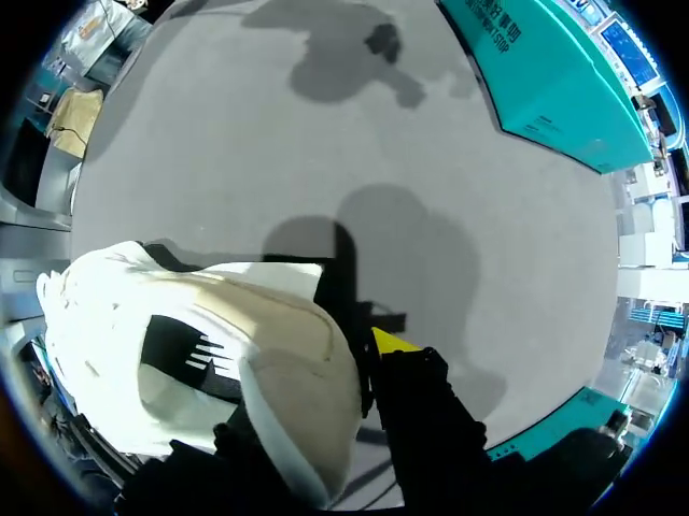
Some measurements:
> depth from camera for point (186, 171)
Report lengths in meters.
0.163 m
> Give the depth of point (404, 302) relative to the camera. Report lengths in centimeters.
17.2 cm
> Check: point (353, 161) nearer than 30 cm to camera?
yes
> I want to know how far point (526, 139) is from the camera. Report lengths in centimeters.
18.4 cm
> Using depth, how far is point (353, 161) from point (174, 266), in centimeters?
18.2 cm
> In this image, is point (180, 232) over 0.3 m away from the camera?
no
